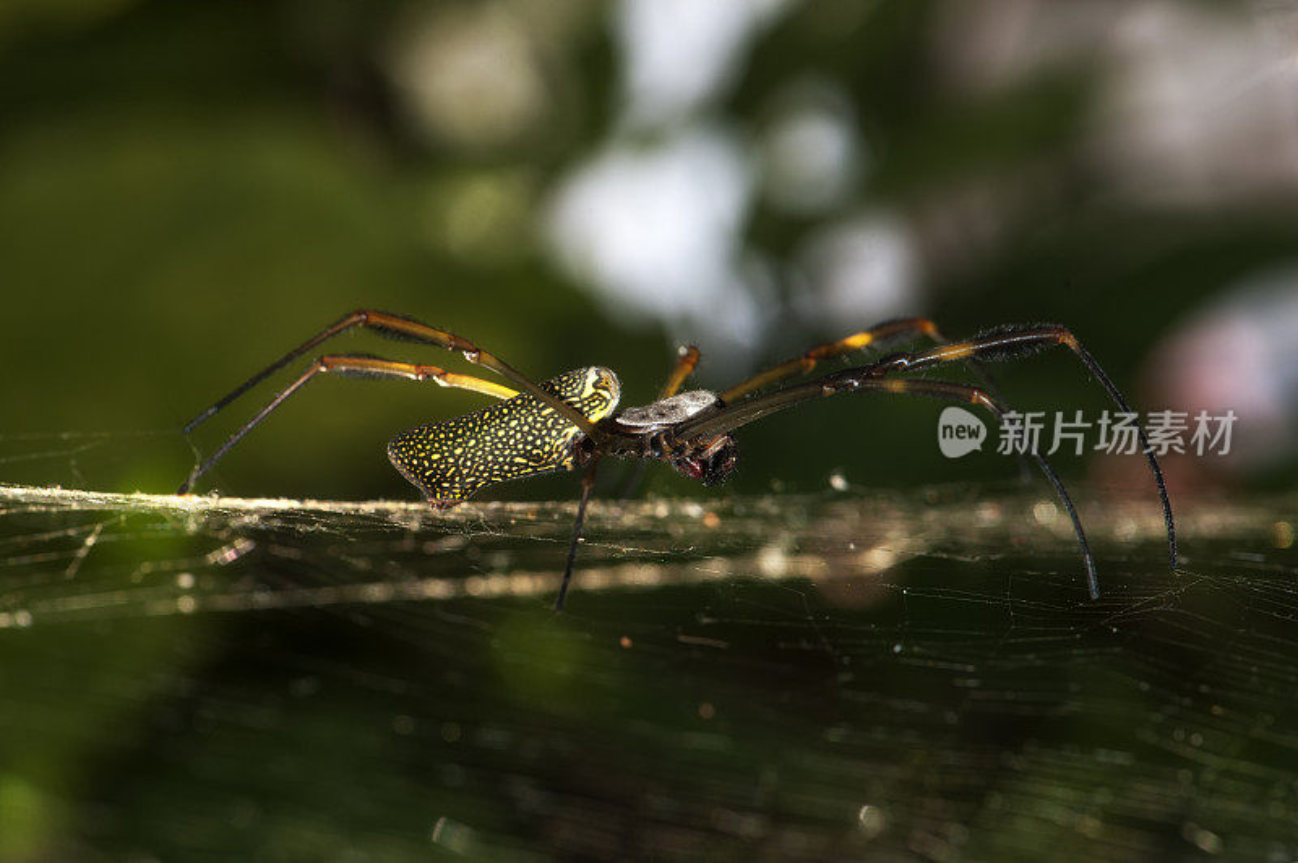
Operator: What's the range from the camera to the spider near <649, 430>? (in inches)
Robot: Depth: 5.5 inches.
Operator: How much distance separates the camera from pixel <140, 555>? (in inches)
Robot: 6.1 inches.
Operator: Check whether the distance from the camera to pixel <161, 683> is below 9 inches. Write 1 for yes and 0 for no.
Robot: 1
